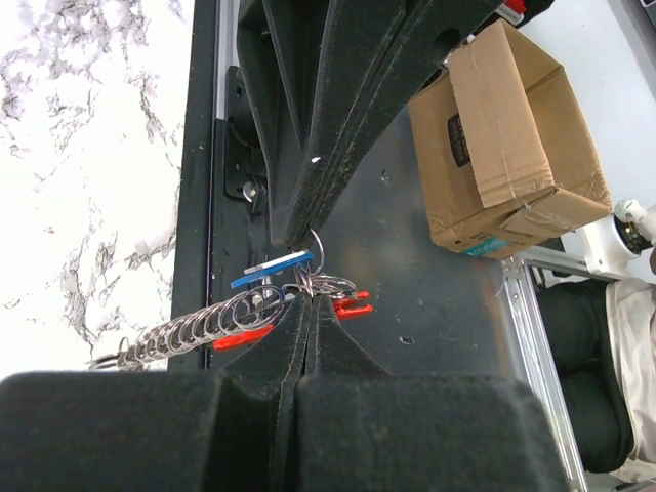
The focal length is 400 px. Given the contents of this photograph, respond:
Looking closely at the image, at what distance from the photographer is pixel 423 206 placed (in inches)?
25.57

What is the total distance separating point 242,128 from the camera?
483 millimetres

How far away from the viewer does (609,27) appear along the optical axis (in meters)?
2.14

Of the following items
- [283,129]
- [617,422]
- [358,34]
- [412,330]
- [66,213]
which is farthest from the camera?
[617,422]

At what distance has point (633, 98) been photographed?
1970 millimetres

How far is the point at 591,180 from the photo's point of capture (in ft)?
1.94

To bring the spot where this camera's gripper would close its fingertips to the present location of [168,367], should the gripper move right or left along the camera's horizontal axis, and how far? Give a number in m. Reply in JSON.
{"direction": "left", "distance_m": 0.143}

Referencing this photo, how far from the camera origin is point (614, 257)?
83.7 centimetres

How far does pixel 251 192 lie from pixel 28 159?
216mm

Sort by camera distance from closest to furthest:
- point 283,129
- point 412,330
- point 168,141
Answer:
1. point 283,129
2. point 168,141
3. point 412,330

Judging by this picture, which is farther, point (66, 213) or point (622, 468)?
point (622, 468)

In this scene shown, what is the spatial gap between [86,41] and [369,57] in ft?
1.55

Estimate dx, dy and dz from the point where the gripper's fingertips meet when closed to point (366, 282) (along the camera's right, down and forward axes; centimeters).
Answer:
(5.3, 2.2, 37.8)

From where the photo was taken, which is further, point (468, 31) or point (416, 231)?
point (416, 231)

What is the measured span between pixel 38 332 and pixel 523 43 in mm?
720

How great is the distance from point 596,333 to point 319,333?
3.107 feet

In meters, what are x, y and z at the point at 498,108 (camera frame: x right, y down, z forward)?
(0.221, -0.188, 0.525)

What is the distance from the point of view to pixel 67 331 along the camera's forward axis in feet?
1.09

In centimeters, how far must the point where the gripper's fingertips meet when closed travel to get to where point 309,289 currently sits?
0.5

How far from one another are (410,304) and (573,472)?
0.37 m

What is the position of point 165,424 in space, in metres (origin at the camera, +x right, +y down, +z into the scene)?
(-0.013, 0.013, 0.031)

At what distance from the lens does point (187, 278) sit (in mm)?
409

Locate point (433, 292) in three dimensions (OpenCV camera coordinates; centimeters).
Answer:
(15.0, 6.1, 58.9)

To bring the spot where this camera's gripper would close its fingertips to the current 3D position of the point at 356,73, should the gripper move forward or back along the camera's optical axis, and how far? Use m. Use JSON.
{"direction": "back", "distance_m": 0.044}

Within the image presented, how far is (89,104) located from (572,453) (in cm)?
81.5

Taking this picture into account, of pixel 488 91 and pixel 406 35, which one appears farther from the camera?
pixel 488 91

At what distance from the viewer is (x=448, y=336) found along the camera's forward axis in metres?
0.57
